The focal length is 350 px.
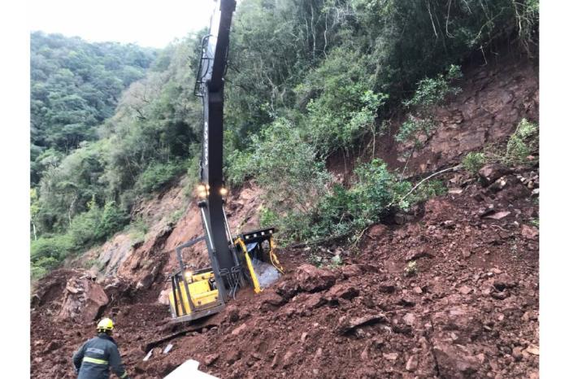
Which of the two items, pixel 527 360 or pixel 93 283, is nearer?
pixel 527 360

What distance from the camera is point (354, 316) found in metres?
4.03

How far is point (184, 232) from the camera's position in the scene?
11.9 metres

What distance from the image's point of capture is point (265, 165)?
25.8 feet

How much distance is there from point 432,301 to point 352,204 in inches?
120

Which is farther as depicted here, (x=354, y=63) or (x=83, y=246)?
(x=83, y=246)

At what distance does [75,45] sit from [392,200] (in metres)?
58.2

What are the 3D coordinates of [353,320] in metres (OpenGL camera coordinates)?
(0.77, -1.46, -3.93)

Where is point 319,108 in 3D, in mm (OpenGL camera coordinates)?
(1015, 2322, -10133)

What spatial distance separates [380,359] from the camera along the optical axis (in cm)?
346

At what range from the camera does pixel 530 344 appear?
10.7 feet

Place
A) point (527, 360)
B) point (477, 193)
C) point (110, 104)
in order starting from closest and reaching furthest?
point (527, 360)
point (477, 193)
point (110, 104)

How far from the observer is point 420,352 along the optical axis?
11.1ft

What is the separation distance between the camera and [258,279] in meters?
5.86

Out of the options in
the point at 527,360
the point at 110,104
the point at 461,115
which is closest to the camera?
the point at 527,360

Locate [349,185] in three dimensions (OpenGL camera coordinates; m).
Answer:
(1.64, 0.11, -8.83)

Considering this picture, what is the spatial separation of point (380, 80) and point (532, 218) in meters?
5.35

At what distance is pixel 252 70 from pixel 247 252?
9790 millimetres

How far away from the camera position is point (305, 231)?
744 cm

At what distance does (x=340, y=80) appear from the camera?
9.99m

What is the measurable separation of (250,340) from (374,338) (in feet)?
4.88

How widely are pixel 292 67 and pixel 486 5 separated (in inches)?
282

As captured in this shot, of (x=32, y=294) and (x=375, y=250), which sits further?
(x=32, y=294)
